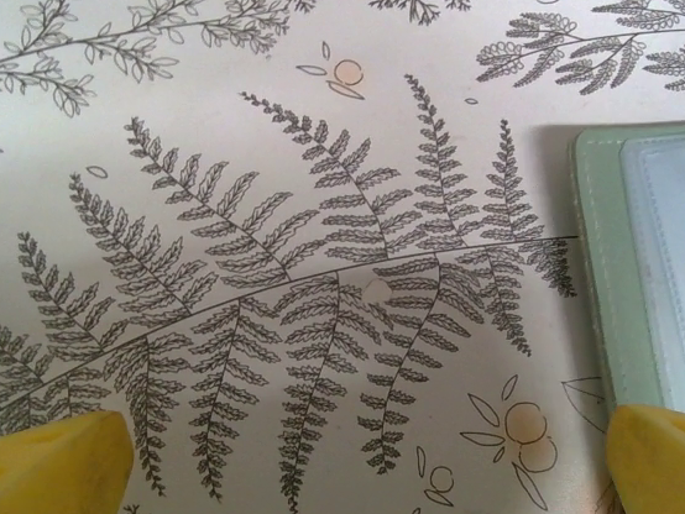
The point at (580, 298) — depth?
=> 4.8 in
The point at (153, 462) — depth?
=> 4.4 in
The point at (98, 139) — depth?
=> 4.8 in
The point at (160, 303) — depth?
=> 4.6 in
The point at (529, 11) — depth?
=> 5.2 in
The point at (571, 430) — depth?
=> 4.6 in
